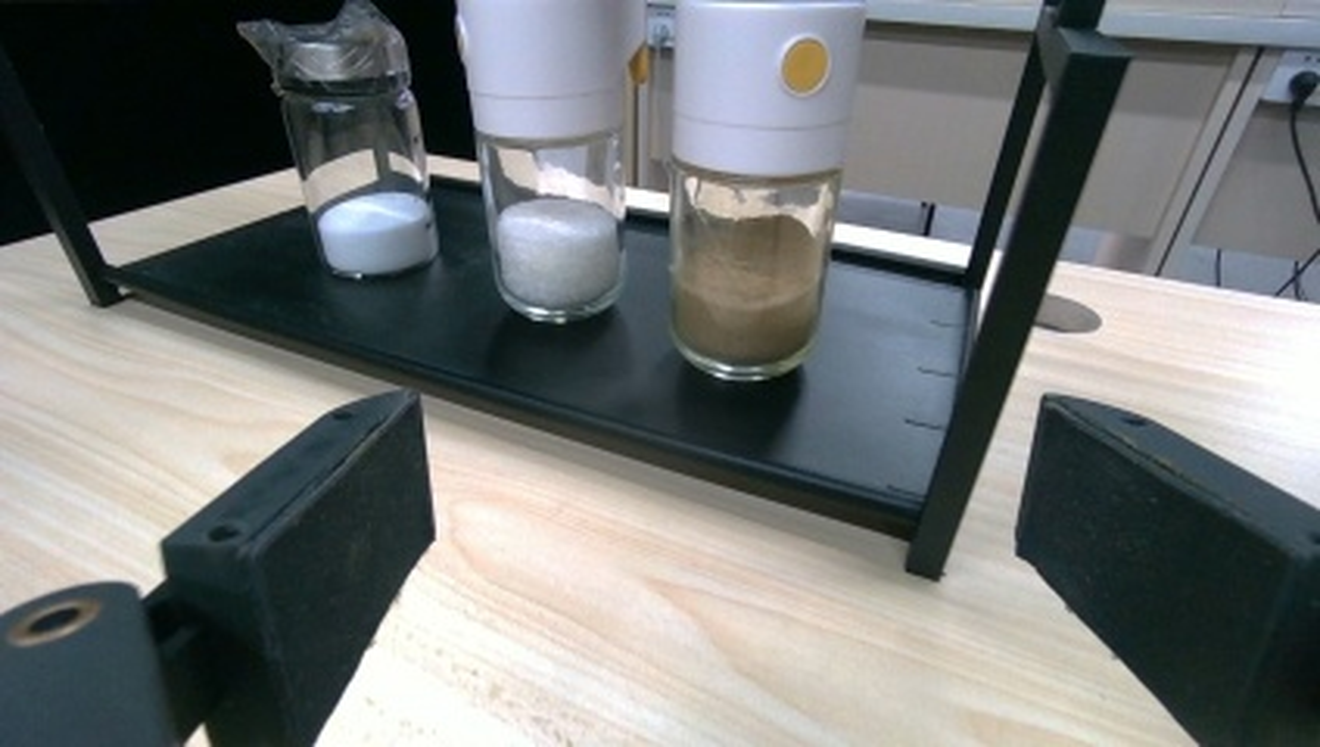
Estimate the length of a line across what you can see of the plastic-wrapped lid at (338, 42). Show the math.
Real size ≈ 6.0 cm
Endpoints: (257, 47), (403, 38)
Size in the image = sqrt((403 - 257)^2 + (47 - 38)^2) = 146 px
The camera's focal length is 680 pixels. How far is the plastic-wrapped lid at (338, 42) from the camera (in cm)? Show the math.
Distance from the camera = focal length * real size / size in the image = 680 * 6.0 / 146 = 27.9 cm
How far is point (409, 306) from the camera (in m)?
0.314
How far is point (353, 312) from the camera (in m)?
0.307
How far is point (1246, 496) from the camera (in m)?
0.067
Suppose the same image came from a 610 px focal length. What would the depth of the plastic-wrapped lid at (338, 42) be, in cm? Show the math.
Distance from the camera = focal length * real size / size in the image = 610 * 6.0 / 146 = 25.1 cm
